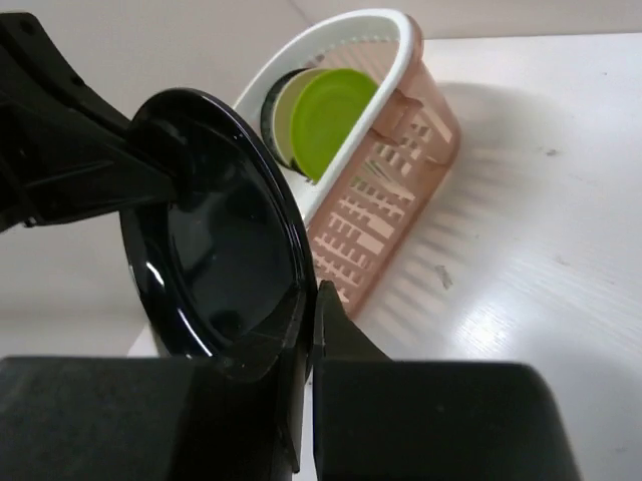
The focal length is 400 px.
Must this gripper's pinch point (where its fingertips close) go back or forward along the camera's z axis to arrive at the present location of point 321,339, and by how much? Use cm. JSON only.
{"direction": "back", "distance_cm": 6.2}

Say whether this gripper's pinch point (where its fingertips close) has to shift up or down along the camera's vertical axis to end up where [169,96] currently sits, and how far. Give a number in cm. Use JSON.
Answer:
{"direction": "up", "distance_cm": 7.9}

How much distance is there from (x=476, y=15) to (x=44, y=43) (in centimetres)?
49.1

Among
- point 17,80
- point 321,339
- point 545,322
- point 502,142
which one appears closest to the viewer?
point 321,339

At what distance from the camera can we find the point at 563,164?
388mm

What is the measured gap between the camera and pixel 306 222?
36.0 centimetres

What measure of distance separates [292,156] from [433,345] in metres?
0.296

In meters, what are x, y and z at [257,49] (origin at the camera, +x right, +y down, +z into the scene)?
(-0.145, -0.377, 0.783)

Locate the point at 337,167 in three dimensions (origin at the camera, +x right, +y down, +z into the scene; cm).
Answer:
(0.7, -6.3, 35.9)

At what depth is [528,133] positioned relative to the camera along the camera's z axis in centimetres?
42.8

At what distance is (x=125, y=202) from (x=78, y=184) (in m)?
0.027

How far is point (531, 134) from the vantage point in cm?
42.6

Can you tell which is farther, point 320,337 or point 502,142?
point 502,142

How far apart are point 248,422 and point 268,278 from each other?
12.0 cm

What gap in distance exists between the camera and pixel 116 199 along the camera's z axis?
0.205 metres

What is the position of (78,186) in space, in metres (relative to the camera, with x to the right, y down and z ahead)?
(-0.131, -0.027, 0.204)

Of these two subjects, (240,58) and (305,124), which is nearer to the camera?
(305,124)

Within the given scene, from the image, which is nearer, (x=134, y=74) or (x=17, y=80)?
(x=17, y=80)

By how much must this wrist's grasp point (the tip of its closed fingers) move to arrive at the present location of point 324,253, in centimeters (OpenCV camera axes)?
(0.1, -0.4, 24.8)

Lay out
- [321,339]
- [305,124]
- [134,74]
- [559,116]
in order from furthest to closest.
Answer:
1. [134,74]
2. [305,124]
3. [559,116]
4. [321,339]

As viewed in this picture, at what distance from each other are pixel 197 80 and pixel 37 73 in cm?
60.8

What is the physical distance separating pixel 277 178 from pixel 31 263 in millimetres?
782

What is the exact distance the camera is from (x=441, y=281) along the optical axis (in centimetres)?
42.6

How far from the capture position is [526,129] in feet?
1.417

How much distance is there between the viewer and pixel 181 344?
21.4cm

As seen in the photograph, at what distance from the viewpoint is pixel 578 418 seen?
29.7 cm

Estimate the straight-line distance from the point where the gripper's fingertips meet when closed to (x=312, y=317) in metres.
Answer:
0.033
